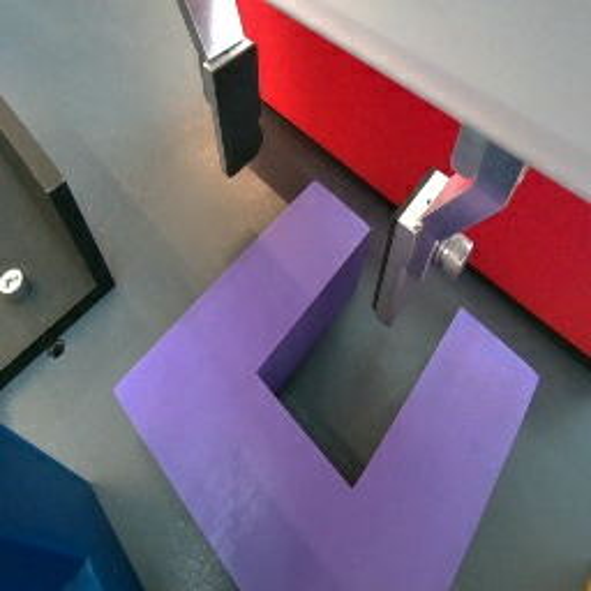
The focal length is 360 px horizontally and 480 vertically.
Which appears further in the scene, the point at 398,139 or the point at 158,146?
the point at 158,146

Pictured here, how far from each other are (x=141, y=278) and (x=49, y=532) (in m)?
0.100

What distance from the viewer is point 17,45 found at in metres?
0.245

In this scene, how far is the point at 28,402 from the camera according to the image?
0.141 metres

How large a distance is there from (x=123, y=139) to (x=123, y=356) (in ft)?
0.352

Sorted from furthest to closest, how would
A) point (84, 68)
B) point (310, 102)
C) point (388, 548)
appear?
point (84, 68) → point (310, 102) → point (388, 548)

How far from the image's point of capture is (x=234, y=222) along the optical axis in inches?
7.19

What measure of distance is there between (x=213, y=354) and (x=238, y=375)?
10 mm

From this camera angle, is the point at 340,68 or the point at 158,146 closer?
the point at 340,68

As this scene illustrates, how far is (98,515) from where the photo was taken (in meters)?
0.117

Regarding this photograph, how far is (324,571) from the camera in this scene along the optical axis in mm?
94

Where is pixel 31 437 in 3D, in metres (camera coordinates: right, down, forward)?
(-0.098, 0.041, 0.136)

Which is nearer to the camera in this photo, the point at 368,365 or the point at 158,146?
the point at 368,365

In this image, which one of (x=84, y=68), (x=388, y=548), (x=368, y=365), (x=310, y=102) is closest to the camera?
(x=388, y=548)

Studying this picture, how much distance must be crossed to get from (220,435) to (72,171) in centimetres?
15.5

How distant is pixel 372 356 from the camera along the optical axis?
0.153m

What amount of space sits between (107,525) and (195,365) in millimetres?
52

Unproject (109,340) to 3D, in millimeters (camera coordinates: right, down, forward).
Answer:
(-77, 15, 153)

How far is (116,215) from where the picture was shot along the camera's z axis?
0.183 meters

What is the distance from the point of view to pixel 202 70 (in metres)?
0.150

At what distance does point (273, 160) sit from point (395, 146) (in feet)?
0.224

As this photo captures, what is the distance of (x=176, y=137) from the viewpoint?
0.686ft

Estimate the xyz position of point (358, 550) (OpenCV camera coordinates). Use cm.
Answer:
(1.9, 5.2, 9.6)
